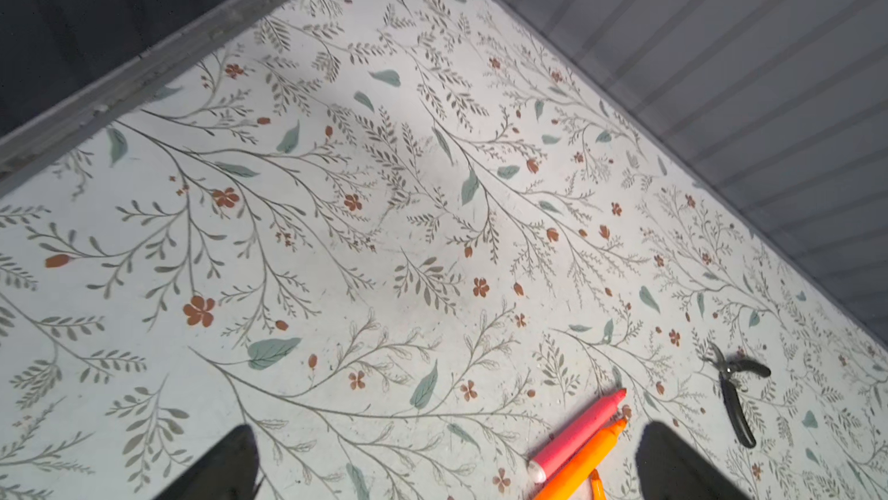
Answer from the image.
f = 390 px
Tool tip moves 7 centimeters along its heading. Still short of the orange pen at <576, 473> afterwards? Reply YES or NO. YES
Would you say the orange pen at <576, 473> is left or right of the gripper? From what I can see, right.
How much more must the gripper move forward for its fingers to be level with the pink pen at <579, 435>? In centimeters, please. 14.6 centimeters.
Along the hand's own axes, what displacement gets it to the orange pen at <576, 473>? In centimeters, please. Move 10.2 centimeters right, 20.8 centimeters down and 12.5 centimeters forward.
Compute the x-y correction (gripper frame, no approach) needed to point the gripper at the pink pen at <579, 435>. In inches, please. The in-plane displacement from the gripper axis to the pink pen at <579, 435> amounts to 4.3 inches right and 7.7 inches down.
